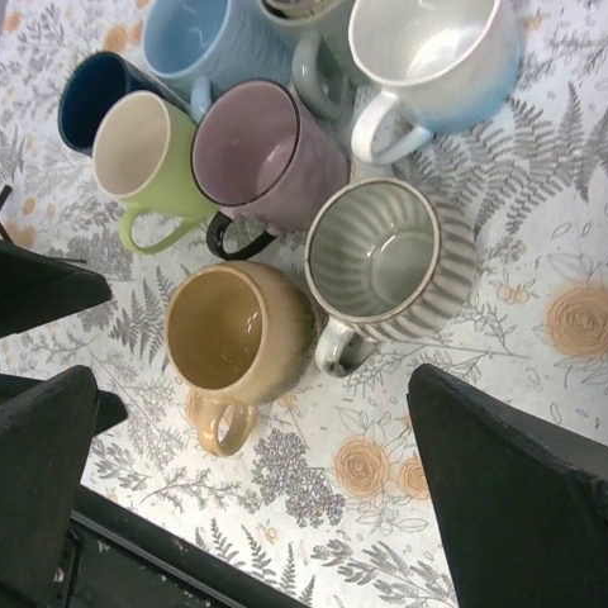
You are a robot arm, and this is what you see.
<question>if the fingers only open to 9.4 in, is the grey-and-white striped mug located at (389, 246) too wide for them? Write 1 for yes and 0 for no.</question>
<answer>0</answer>
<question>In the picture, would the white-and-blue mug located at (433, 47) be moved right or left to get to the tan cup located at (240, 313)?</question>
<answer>left</answer>
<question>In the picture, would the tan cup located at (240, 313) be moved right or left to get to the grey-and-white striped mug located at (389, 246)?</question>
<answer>right</answer>
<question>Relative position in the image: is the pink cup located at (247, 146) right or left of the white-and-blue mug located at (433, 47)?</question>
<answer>left</answer>
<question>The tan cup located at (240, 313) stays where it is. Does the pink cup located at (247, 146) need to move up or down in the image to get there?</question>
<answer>down</answer>
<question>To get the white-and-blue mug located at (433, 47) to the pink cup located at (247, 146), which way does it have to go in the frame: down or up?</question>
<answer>down</answer>
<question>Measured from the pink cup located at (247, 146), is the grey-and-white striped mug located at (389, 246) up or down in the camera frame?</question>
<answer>down</answer>
